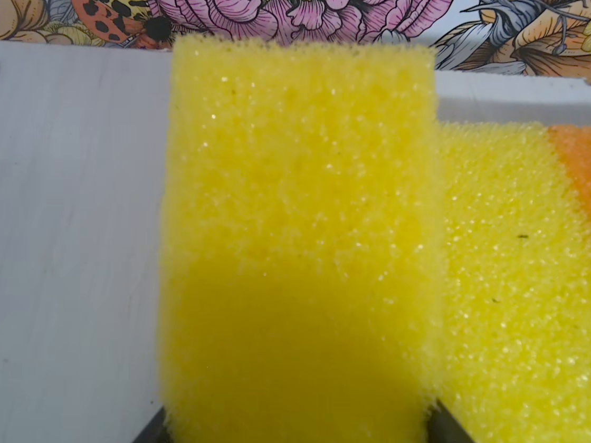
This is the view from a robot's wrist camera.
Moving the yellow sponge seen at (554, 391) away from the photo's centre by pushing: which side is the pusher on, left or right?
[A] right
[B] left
[B]
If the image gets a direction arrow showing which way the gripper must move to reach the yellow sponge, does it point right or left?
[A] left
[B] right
[B]
